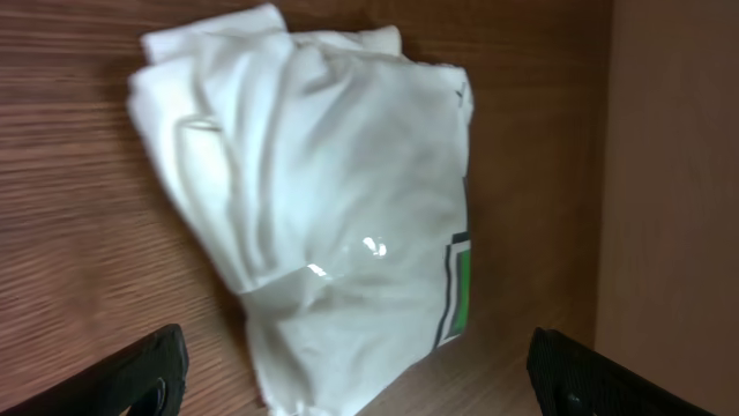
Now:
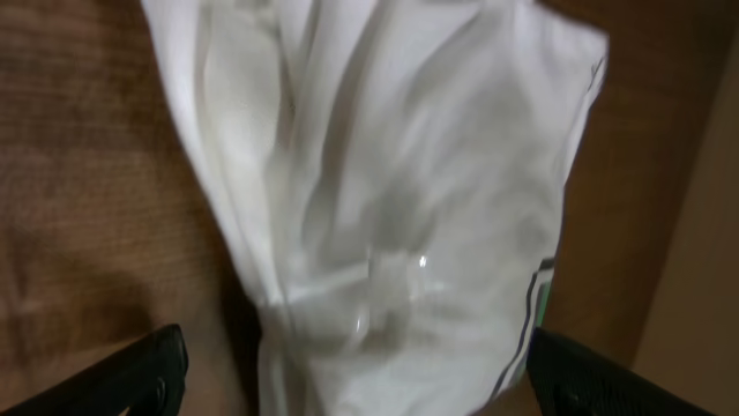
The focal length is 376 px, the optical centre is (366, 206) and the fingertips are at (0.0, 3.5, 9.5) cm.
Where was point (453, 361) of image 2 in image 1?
[386, 313]
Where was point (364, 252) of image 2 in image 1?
[299, 249]
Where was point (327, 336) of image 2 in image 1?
[285, 305]
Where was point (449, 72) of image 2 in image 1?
[336, 124]
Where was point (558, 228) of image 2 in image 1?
[463, 210]
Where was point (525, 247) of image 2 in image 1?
[432, 228]
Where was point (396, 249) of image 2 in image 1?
[322, 244]
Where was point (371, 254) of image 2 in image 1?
[305, 250]
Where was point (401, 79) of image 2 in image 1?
[300, 139]
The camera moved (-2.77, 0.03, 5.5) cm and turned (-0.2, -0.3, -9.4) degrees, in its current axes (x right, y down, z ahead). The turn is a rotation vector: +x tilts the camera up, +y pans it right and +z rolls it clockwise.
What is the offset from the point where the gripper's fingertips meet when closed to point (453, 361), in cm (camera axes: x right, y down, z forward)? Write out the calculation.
Match in image 1: (386, 313)
Lens distortion: small
With the camera's turn undone = (386, 313) rotated by (0.2, 0.3, 9.4) degrees = (370, 314)
Shift in x = 370 - 453 = -83 px
Pixels from centre = 370 - 366 = 4 px
Depth = (focal length · move right - pixels from centre · move ahead) / shift = (376 · (-2.77) - 4 · 5.5) / (-83) = (-1041.52 - 22) / (-83) = -1063.52 / (-83) = 12.8 cm
Right of the camera = (x - centre x) · depth / focal length = (453 - 366) · 12.8 / 376 = 3.0 cm
Down from the camera = (y - centre y) · depth / focal length = (361 - 206) · 12.8 / 376 = 5.3 cm
Offset = (right, down, depth) - fingertips = (3.0, 5.3, 12.8) - (0.0, 3.5, 9.5) = (3.0, 1.8, 3.3) cm
If I closed now, would that point be between the fingertips? no
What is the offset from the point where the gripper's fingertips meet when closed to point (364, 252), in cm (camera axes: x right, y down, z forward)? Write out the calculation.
Match in image 1: (299, 249)
Lens distortion: small
With the camera's turn undone = (299, 249) rotated by (0.2, 0.3, 9.4) degrees = (295, 236)
Shift in x = 295 - 364 = -69 px
Pixels from centre = 295 - 366 = -71 px
Depth = (focal length · move right - pixels from centre · move ahead) / shift = (376 · (-2.77) - (-71) · 5.5) / (-69) = (-1041.52 - (-390.5)) / (-69) = -651.02 / (-69) = 9.4 cm
Right of the camera = (x - centre x) · depth / focal length = (364 - 366) · 9.4 / 376 = -0.1 cm
Down from the camera = (y - centre y) · depth / focal length = (252 - 206) · 9.4 / 376 = 1.2 cm
Offset = (right, down, depth) - fingertips = (-0.1, 1.2, 9.4) - (0.0, 3.5, 9.5) = (-0.1, -2.3, -0.1) cm
If I closed now, would that point be between the fingertips? no
